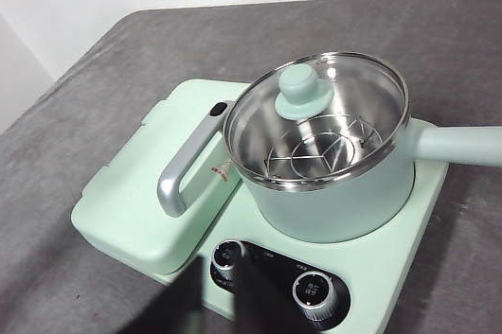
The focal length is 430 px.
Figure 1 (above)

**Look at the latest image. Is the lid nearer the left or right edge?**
right

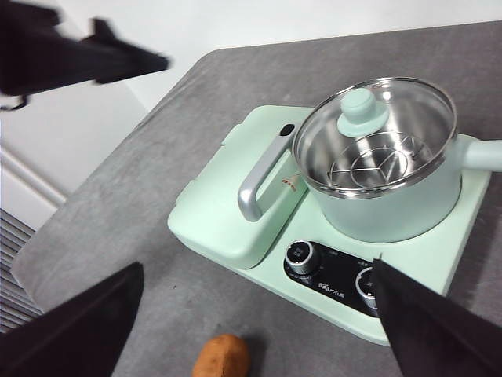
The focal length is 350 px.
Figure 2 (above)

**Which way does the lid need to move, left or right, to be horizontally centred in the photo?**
left

